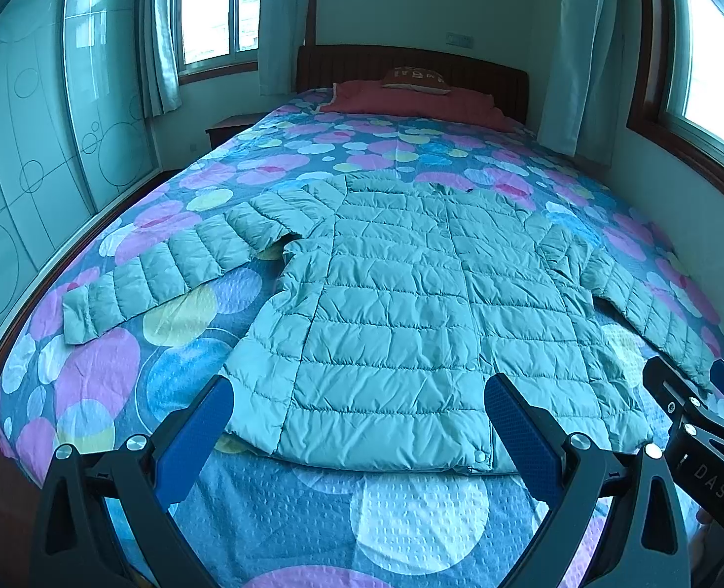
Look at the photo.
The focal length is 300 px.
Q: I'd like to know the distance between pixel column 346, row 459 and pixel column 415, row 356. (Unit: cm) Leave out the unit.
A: 12.2
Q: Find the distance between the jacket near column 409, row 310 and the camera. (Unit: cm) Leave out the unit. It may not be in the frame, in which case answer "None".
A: 33.2
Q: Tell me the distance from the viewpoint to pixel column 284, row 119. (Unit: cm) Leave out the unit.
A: 113.0
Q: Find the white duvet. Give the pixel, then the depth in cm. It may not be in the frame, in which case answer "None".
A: None
